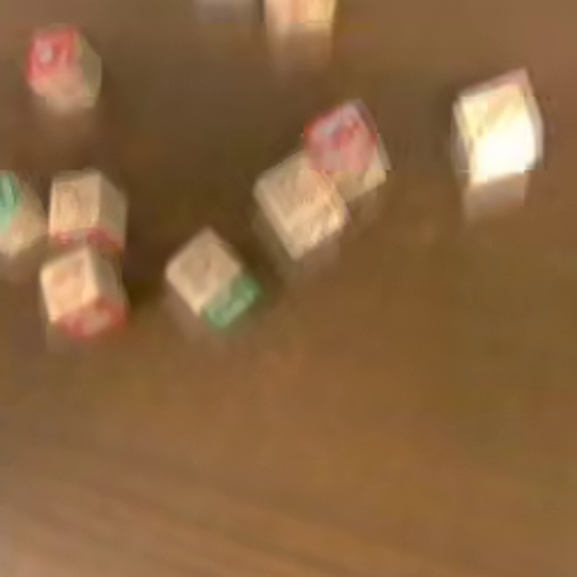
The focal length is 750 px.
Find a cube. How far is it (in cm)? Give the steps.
Location: (86, 203)
Opposite edges: (49, 212), (125, 212)
Apparent size = 125 − 49 = 76 px
Actual size ≈ 4.0 cm
Distance = focal length × actual size ÷ apparent size = 750 × 4.0 ÷ 76 = 39.5 cm
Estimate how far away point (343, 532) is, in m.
0.337
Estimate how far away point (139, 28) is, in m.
0.460
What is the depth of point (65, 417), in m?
0.395
